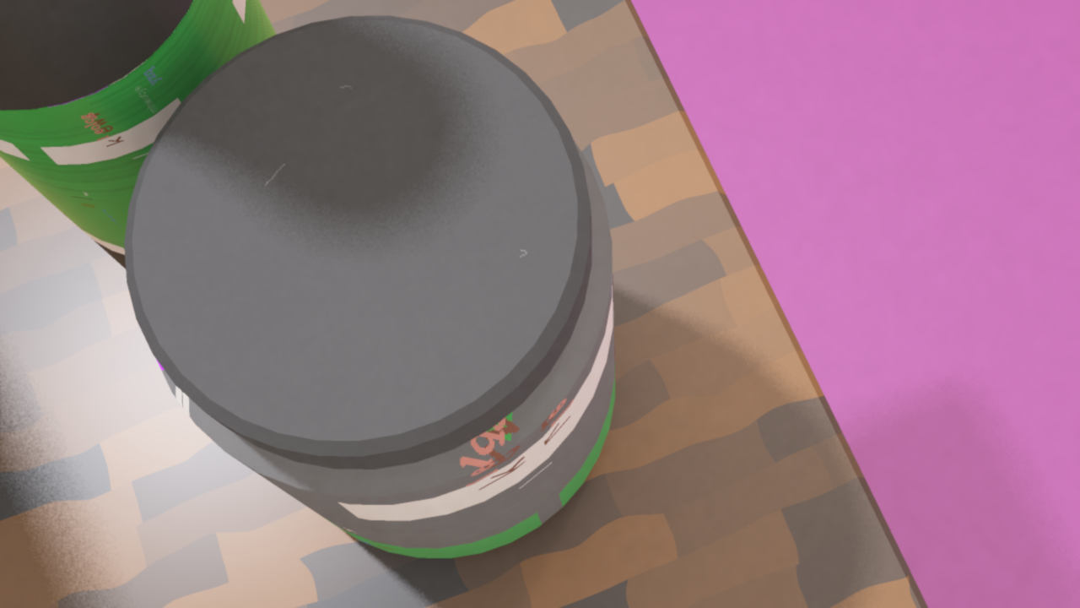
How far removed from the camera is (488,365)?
201 mm

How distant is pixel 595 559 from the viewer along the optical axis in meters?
0.30

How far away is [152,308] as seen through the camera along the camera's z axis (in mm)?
207

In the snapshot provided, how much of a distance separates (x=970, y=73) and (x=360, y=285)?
3.372 feet

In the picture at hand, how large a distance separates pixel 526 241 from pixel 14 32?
0.271 ft

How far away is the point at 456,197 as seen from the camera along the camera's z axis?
209 millimetres

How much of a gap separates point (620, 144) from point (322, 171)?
0.14 meters

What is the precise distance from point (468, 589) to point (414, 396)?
0.378ft

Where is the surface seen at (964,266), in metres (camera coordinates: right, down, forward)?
(0.350, -0.031, 1.081)

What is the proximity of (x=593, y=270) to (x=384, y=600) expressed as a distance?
0.12 meters

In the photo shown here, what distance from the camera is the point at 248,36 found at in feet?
0.81

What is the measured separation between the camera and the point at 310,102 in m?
0.22

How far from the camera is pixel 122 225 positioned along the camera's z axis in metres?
0.27

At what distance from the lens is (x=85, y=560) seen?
31.0cm

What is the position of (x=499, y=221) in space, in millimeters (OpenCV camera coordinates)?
(-6, -13, 208)

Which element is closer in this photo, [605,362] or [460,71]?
[460,71]

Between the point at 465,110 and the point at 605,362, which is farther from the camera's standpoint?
the point at 605,362

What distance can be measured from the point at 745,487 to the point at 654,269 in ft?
0.19

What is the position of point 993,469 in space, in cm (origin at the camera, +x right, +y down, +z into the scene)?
(35.6, 12.9, 103.1)

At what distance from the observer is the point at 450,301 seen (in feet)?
0.67
